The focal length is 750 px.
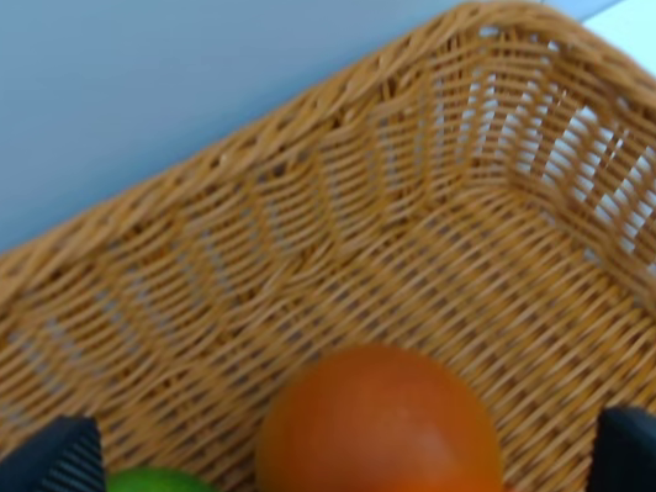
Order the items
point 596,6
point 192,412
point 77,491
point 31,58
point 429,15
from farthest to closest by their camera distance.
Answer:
point 596,6 → point 429,15 → point 192,412 → point 31,58 → point 77,491

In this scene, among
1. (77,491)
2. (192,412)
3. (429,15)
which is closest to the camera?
(77,491)

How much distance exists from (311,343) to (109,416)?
7.0 cm

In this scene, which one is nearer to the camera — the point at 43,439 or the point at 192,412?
the point at 43,439

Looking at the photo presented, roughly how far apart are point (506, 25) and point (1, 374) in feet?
0.635

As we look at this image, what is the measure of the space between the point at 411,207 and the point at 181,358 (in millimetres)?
103

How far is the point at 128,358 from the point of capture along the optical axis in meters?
0.237

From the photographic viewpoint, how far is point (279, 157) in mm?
226

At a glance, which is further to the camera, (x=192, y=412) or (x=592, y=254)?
(x=592, y=254)

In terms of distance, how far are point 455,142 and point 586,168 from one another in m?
0.047

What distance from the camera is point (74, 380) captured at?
0.227 m

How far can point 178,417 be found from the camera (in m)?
0.239

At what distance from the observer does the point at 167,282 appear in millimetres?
229

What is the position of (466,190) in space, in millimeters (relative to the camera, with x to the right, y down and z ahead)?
(55, -22, 296)

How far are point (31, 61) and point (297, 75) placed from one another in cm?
9.4

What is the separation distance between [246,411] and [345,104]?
104mm

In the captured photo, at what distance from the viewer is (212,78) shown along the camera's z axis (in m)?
0.229

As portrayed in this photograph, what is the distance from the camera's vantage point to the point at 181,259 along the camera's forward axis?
22.7 centimetres

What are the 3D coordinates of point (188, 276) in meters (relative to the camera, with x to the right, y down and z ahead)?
(-0.044, 0.010, 0.234)

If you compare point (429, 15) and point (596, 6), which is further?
point (596, 6)

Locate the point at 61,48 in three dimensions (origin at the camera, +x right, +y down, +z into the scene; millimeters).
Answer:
(-66, -49, 188)

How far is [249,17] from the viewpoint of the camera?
221 millimetres

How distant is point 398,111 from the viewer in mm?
251
